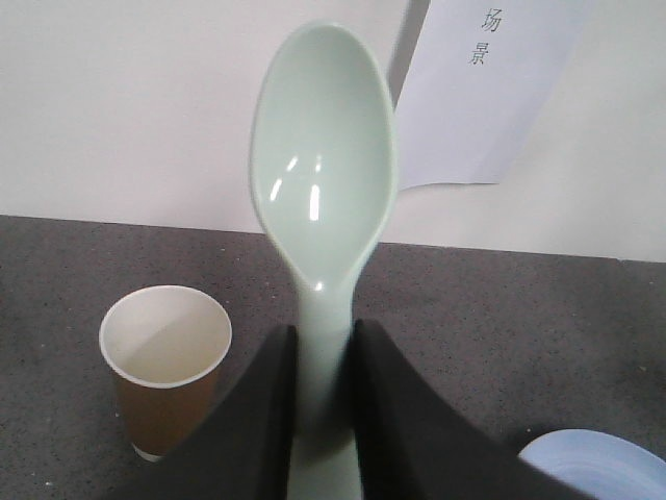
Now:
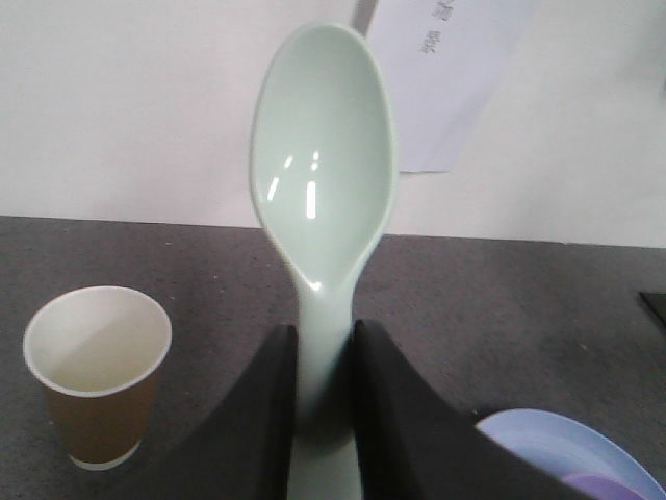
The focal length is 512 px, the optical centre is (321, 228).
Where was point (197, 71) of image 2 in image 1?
[257, 84]
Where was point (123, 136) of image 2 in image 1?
[185, 147]
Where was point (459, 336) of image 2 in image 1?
[511, 352]
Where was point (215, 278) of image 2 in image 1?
[268, 284]
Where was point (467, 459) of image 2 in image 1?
on the gripper
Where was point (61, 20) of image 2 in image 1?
[135, 37]
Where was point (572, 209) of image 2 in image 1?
[630, 226]
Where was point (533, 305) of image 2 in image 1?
[588, 323]
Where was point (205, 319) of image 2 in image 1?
[258, 323]
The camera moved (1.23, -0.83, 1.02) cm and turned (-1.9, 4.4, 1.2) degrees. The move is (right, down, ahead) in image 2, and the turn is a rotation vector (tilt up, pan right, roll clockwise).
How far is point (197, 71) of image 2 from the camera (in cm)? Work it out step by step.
Match in image 1: (257, 84)
Lens distortion: small
Without the rotation = (257, 84) rotated by (1.9, -4.4, -1.2) degrees = (212, 65)
Disparity in x = 212 - 197 = 15 px
Pixels from centre = 212 - 321 = -109 px
Depth = (focal length * move right - pixels from centre * move ahead) / disparity = (512 * 1.23 - (-109) * 1.02) / 15 = (629.76 - (-111.18)) / 15 = 740.94 / 15 = 49.4 cm
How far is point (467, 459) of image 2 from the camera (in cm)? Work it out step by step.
Match in image 1: it moves with the camera, so can't triangulate
Depth ≈ 6.6 cm
